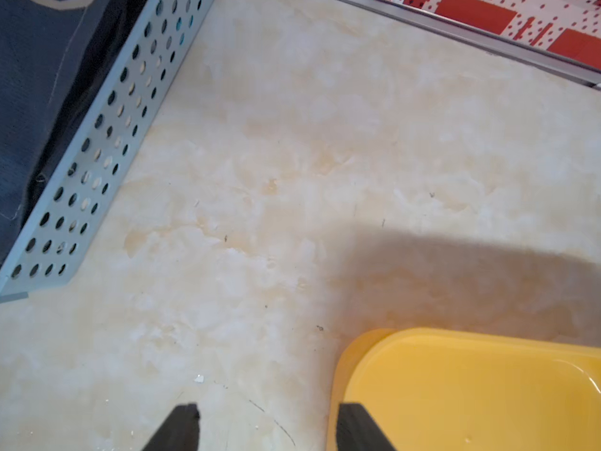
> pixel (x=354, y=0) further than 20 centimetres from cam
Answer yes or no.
Yes.
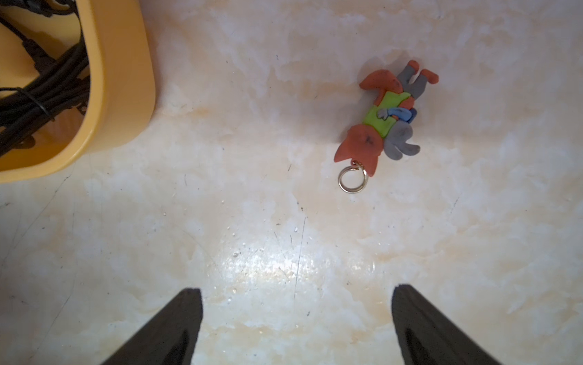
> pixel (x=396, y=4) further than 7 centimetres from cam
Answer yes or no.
Yes.
